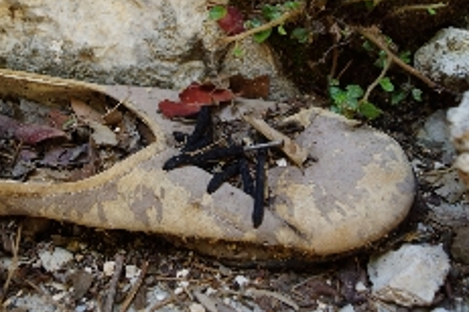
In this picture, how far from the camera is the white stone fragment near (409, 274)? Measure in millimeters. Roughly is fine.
374 mm.
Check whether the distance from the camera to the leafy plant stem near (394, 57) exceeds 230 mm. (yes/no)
Yes.
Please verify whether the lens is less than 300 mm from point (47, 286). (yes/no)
No.
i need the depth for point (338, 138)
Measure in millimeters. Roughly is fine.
411 mm.
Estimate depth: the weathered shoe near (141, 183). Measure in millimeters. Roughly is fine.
393 mm.
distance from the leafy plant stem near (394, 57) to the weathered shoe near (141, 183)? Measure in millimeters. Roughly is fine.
144 mm.
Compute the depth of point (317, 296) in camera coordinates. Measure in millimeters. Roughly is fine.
381 mm.
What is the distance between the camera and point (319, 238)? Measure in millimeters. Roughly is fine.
376 mm.
